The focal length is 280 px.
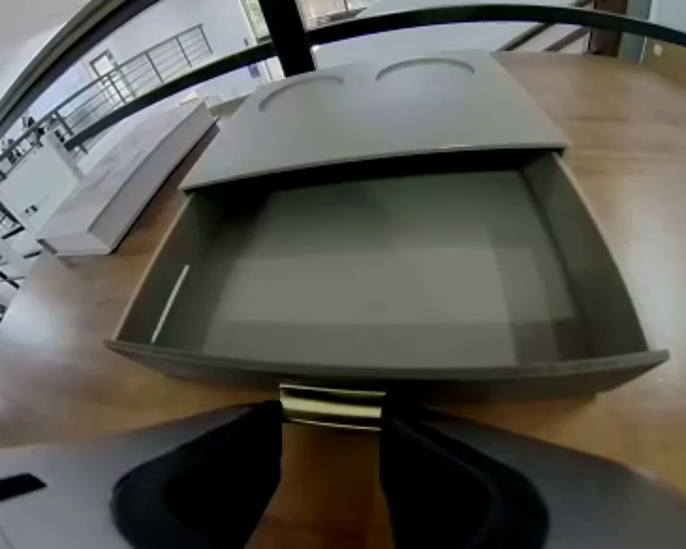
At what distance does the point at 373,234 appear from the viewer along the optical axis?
0.172 meters

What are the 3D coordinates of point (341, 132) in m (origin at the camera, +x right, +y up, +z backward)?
(-0.001, 0.092, -0.172)

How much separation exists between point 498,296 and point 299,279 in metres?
0.108

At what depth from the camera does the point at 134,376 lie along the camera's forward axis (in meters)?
0.161

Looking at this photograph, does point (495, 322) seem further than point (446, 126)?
No

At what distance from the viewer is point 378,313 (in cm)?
14.3

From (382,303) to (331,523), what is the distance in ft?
0.347

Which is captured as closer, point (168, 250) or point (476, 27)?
point (168, 250)

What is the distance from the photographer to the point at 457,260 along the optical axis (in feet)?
0.487

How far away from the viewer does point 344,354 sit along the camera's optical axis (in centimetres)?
13.4

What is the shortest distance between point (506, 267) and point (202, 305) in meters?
0.181

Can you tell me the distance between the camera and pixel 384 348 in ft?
0.431

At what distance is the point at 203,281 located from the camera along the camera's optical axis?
0.593ft

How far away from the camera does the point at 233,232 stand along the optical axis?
0.664 ft

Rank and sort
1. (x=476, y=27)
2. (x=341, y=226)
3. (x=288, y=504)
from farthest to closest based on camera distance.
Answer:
(x=476, y=27) > (x=341, y=226) > (x=288, y=504)

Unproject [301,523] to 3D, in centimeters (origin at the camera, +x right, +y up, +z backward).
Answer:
(-1.7, -11.1, -10.2)

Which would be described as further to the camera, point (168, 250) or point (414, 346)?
point (168, 250)

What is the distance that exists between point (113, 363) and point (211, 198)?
0.147m

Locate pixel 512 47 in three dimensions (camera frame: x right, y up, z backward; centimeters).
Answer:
(111.6, 145.6, -139.9)

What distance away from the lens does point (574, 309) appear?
11.9 cm

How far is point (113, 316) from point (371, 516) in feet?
0.780

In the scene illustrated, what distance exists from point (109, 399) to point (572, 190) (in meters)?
0.306

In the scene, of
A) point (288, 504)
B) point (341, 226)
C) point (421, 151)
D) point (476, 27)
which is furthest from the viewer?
point (476, 27)
